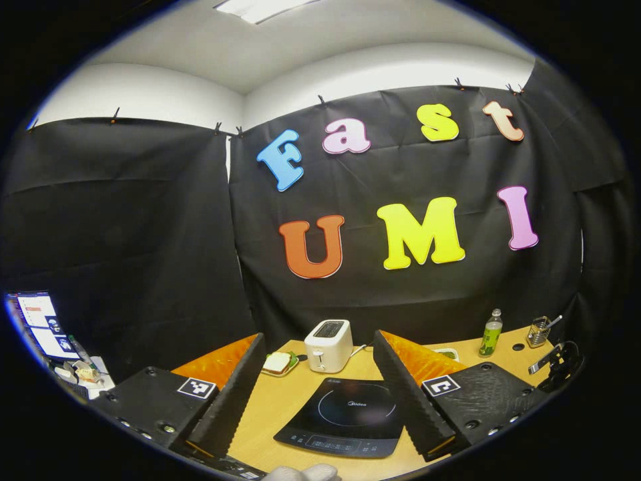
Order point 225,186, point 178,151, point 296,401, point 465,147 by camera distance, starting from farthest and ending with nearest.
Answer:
point 225,186
point 178,151
point 465,147
point 296,401

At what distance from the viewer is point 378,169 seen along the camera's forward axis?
810mm

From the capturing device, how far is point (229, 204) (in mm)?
1014

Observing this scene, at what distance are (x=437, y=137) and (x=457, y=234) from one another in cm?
47.5

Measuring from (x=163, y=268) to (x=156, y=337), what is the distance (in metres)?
0.34

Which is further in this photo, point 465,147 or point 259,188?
point 259,188

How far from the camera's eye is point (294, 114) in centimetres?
92.0

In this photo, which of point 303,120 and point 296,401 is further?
point 303,120

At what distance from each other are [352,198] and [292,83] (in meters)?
1.21

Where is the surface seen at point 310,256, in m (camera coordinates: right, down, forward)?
(-0.042, 0.081, 0.915)

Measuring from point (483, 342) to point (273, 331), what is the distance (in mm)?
911

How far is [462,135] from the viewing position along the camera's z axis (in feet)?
2.19

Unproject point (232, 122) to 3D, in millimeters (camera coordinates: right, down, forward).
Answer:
(-661, -1006, 1266)

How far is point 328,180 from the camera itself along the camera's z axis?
0.88 m

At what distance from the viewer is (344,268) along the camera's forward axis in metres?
0.86

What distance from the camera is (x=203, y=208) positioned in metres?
0.90

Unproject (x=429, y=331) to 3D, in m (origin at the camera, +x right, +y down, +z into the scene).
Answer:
(0.445, 0.418, 0.711)

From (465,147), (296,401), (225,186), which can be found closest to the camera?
(296,401)

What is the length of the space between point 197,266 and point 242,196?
17.97 inches

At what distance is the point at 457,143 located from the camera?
681 mm

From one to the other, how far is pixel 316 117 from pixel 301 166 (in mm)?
306

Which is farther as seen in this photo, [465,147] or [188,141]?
[188,141]

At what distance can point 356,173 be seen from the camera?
0.84 metres
